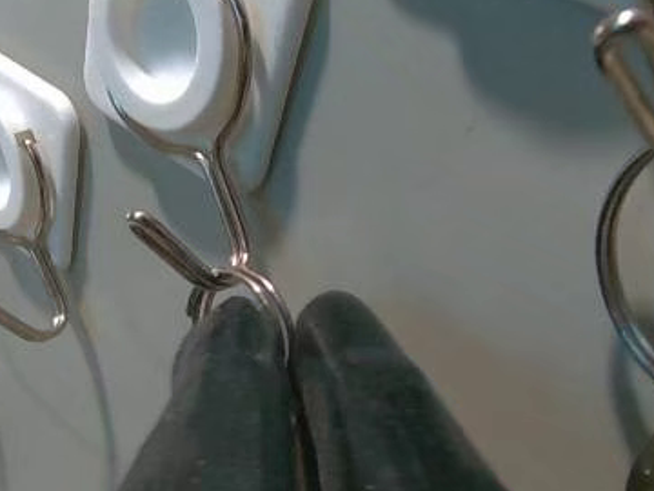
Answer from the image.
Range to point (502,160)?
approx. 10 cm
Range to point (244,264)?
approx. 12 cm
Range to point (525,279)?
approx. 10 cm
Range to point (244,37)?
approx. 10 cm
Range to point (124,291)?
approx. 15 cm
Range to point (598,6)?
approx. 8 cm
